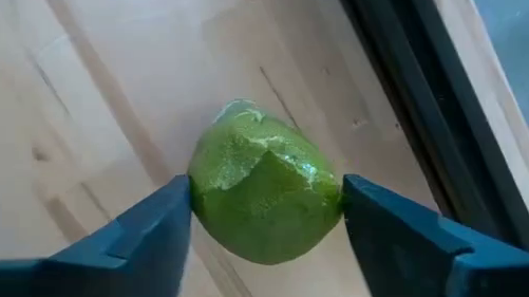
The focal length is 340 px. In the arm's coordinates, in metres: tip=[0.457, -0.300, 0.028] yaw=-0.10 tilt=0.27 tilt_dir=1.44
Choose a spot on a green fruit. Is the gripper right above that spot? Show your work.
Green fruit: at (263, 188)
Going straight down, the gripper lands at: (274, 188)
Offset right in the image: about -0.005 m
Offset up in the image: about 0.003 m
Image right, in the arm's axes = (cos(yaw), sin(yaw)) = (cos(-0.10), sin(-0.10)) = (0.995, -0.100)
Image up, in the arm's axes = (-sin(yaw), cos(yaw)) = (0.100, 0.995)
Move = offset right * image right + offset up * image up = -0.005 * (0.995, -0.100) + 0.003 * (0.100, 0.995) = (-0.005, 0.003) m
Goal = tip + move = (0.457, -0.300) + (-0.005, 0.003) = (0.452, -0.297) m
Length of the move = sqrt((-0.005)^2 + 0.003^2) = 0.006 m
Lined up (within 0.02 m)? 0.006 < 0.02, so yes
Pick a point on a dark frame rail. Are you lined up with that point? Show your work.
Dark frame rail: at (424, 78)
Going straight down, the gripper lands at: (274, 188)
Offset right in the image: about 0.050 m
Offset up in the image: about 0.035 m
Image right, in the arm's axes = (cos(yaw), sin(yaw)) = (cos(-0.10), sin(-0.10)) = (0.995, -0.100)
Image up, in the arm's axes = (-sin(yaw), cos(yaw)) = (0.100, 0.995)
Move = offset right * image right + offset up * image up = 0.050 * (0.995, -0.100) + 0.035 * (0.100, 0.995) = (0.053, 0.030) m
Goal = tip + move = (0.457, -0.300) + (0.053, 0.030) = (0.510, -0.270) m
Length of the move = sqrt(0.053^2 + 0.030^2) = 0.061 m
Lined up (within 0.02 m)? 0.061 >= 0.02, so no
